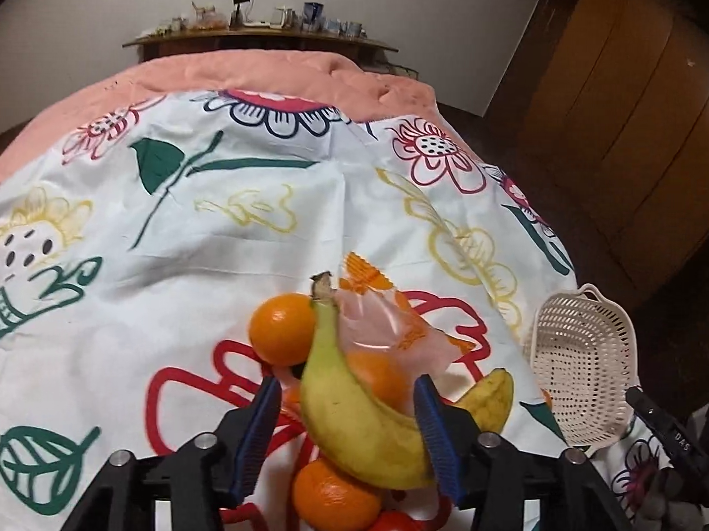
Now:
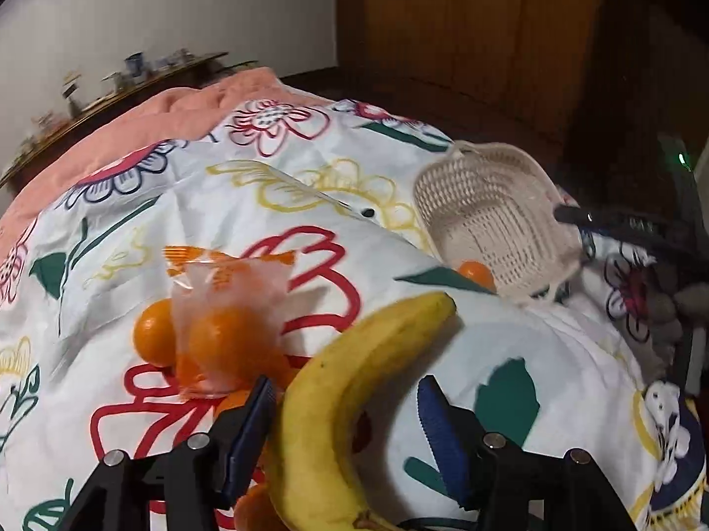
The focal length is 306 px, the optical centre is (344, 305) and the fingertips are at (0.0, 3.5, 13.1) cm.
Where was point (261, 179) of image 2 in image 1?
[432, 221]
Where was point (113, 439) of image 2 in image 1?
[177, 416]
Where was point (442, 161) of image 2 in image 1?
[570, 293]
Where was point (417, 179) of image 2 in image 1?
[547, 298]
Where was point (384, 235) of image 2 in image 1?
[516, 347]
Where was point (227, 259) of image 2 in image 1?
[412, 315]
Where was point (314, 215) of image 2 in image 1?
[473, 294]
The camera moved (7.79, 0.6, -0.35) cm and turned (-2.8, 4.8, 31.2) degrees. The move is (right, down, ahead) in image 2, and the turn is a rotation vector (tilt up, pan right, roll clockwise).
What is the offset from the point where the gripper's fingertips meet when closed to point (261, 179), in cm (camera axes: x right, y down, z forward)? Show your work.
In image 1: (432, 221)
Lens distortion: too large to triangulate
Depth: about 24.7 cm
Right of the camera: about -7.4 cm
Down from the camera: about -11.2 cm
Offset = (right, down, depth) - fingertips = (-7.4, -11.2, 24.7) - (0.0, 3.5, 13.1) = (-7.4, -14.7, 11.6) cm
If I closed now, would that point be between the fingertips? no
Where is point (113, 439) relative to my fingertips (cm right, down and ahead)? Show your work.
In image 1: (177, 416)
Lens distortion: too large to triangulate
Depth: about 12.4 cm
Right of the camera: about -13.2 cm
Down from the camera: about 7.6 cm
Offset = (right, down, depth) - fingertips = (-13.2, 7.6, 12.4) - (0.0, 3.5, 13.1) = (-13.2, 4.1, -0.7) cm
If I closed now, would that point be between the fingertips? no
